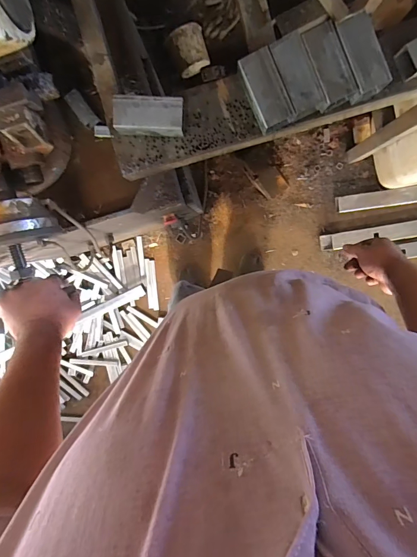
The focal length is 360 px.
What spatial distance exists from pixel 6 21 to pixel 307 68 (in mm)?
362

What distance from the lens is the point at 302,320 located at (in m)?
0.324

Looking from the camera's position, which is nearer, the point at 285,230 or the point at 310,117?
the point at 310,117

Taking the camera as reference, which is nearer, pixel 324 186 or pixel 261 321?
pixel 261 321

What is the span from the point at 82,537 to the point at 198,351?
6.54 inches

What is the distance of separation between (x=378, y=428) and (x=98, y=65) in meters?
0.597

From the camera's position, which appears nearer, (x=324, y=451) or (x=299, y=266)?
(x=324, y=451)

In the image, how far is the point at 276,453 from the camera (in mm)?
215

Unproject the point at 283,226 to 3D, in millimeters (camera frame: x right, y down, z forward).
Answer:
(281, -194, 1357)

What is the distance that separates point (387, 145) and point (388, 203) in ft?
0.716

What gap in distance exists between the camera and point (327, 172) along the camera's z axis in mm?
1319

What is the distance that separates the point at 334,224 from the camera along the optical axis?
1356 millimetres

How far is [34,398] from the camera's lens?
1.486ft

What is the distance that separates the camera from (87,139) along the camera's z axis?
72.5 centimetres

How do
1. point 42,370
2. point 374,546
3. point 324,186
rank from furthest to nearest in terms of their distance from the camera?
point 324,186
point 42,370
point 374,546

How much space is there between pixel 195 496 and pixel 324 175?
4.276ft

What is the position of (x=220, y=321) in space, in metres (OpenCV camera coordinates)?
(0.012, 0.044, 0.367)

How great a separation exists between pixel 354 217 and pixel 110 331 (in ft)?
3.375

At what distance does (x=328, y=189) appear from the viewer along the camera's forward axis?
1.338m

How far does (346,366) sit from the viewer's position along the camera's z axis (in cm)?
25.2

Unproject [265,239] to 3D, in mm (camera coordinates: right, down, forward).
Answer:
(218, -149, 1370)

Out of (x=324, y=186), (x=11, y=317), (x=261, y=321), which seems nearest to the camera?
(x=261, y=321)

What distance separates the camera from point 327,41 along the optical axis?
487mm
